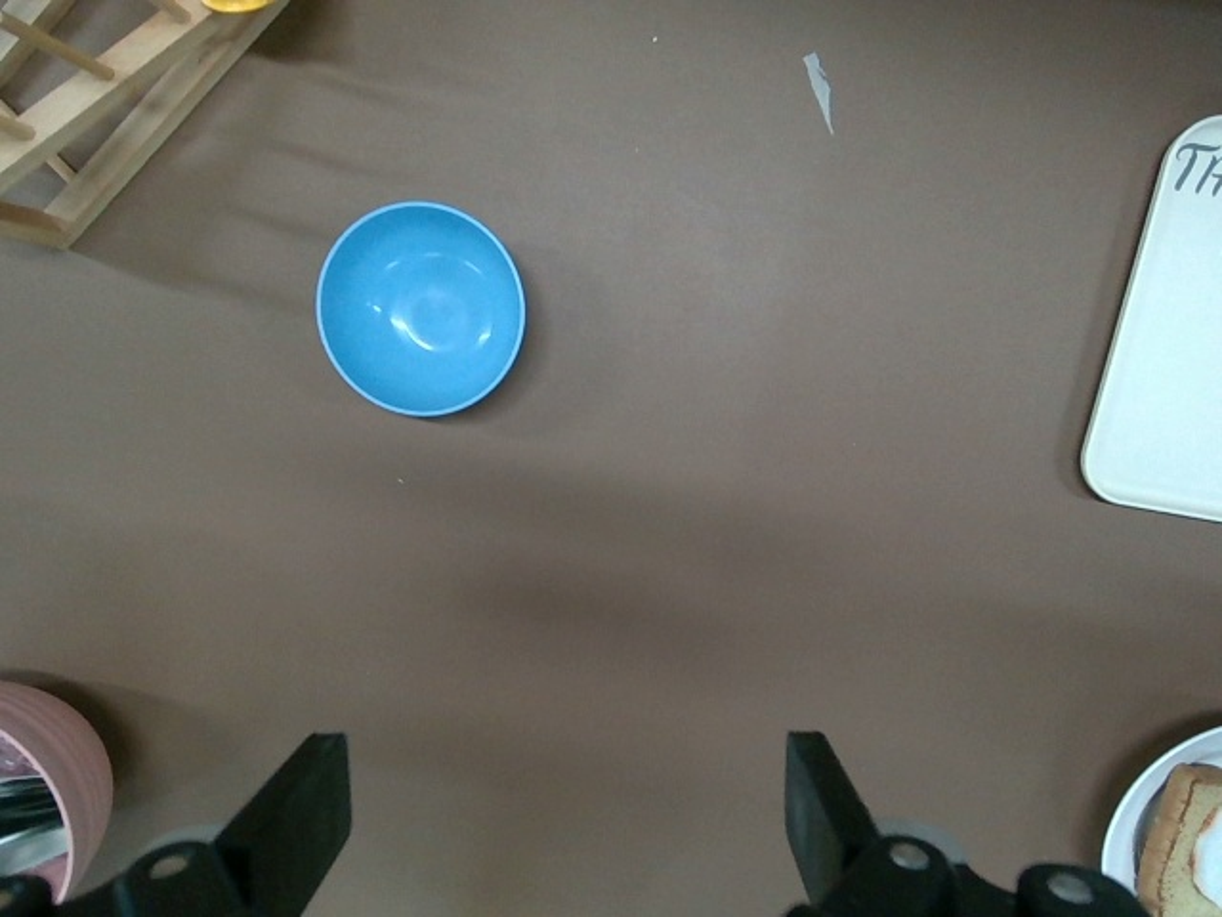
> Width of the blue bowl at (422, 304) please. Measure in mm.
around 133mm
> What depth does the camera see the bread slice at (1180, 858) at, in mm?
around 525mm
> Q: distance between the blue bowl at (422, 304) and the bread slice at (1180, 858), in mm?
around 664mm
